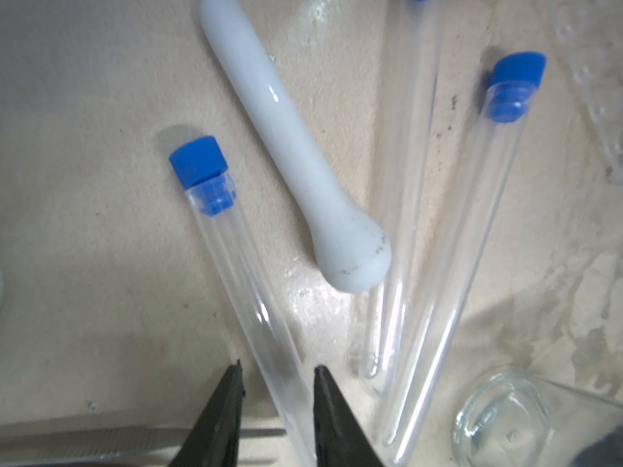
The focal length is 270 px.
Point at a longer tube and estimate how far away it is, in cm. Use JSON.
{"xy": [476, 189], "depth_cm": 11.4}
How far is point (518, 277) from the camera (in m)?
0.125
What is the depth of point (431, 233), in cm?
11.2
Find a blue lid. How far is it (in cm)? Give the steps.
Location: (198, 163)
Endpoints: (175, 172), (220, 151)
Size in the image = sqrt((220 - 175)^2 + (172 - 151)^2) = 50 px
Actual size ≈ 1.5 cm
Distance = focal length * actual size / size in the image = 270 * 1.5 / 50 = 8.1 cm
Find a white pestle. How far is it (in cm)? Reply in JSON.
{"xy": [352, 249], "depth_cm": 8.6}
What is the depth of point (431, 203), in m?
0.111
